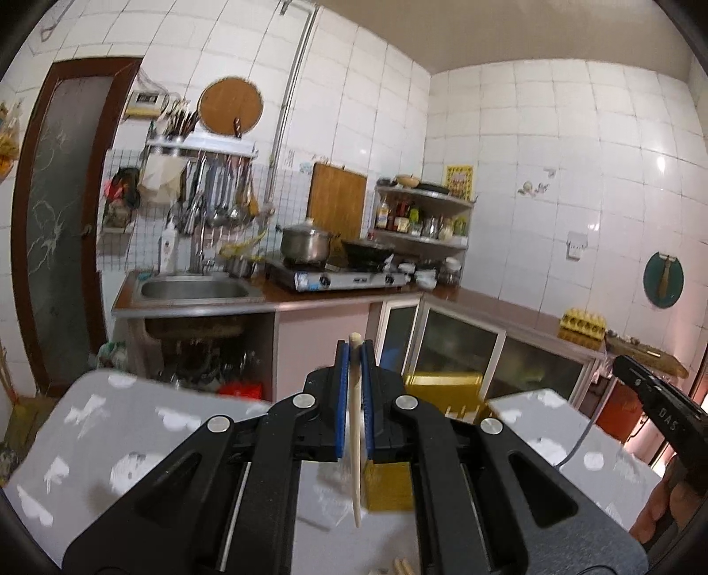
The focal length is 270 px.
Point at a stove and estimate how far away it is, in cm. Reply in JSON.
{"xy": [335, 274], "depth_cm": 124.6}
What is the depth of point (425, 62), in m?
1.823
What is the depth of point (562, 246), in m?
1.385
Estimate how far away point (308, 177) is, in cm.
156.5
